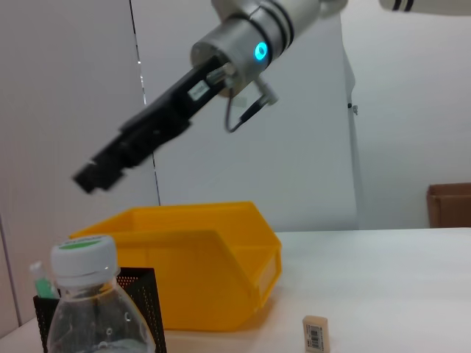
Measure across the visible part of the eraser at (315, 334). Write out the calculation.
Actual size ≈ 2.4 cm
Endpoints: (304, 335), (328, 333)
Size in pixels = √((328 − 304)² + (335 − 333)²) = 24 px
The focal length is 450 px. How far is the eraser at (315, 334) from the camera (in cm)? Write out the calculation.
Depth = focal length × actual size / size in pixels = 450 × 2.4 / 24 = 45.0 cm
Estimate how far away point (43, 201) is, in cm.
63.3
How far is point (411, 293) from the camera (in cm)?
53.4
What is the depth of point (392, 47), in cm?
257.9
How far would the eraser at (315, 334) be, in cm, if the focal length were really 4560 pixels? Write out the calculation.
Depth = focal length × actual size / size in pixels = 4560 × 2.4 / 24 = 456.0 cm
